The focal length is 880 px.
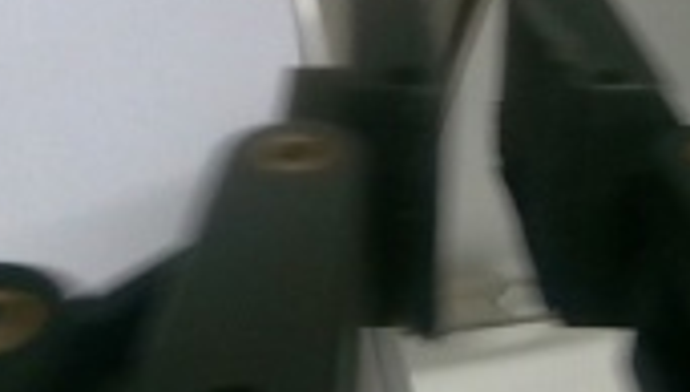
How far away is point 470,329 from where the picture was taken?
0.19 m

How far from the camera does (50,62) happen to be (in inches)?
8.23

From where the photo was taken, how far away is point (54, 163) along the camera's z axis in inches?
7.94

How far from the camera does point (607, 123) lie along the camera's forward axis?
0.08 meters

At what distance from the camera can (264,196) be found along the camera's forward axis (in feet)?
0.25

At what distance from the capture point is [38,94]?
0.678 feet

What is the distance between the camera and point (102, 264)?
0.639ft

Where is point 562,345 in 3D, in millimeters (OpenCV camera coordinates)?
(47, 32, 190)

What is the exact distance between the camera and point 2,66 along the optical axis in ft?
0.68

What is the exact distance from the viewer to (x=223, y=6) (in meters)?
0.21

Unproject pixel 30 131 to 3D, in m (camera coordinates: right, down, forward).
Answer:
(-0.071, -0.015, 0.204)

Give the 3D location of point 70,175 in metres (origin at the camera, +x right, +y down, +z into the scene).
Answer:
(-0.061, -0.005, 0.201)
